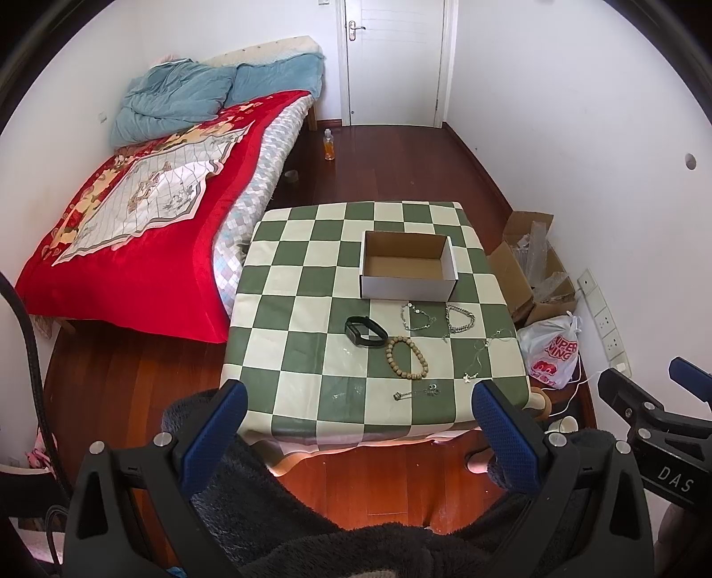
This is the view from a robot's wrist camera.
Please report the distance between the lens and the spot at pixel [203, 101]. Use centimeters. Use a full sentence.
The picture puts the spot at pixel [203, 101] at a depth of 128 cm.
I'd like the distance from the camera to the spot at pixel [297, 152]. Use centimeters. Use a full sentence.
The distance from the camera to the spot at pixel [297, 152] comes out to 186 cm.
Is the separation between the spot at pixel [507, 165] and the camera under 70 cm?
no
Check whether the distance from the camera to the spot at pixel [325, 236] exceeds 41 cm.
yes
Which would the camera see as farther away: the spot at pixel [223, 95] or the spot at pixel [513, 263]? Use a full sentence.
Of the two, the spot at pixel [223, 95] and the spot at pixel [513, 263], the farther is the spot at pixel [223, 95].
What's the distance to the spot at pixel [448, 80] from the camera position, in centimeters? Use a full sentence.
Looking through the camera, the spot at pixel [448, 80] is about 172 cm away.
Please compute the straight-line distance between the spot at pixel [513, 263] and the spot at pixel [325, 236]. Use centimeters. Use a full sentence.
The distance of the spot at pixel [513, 263] from the spot at pixel [325, 236] is about 74 cm.
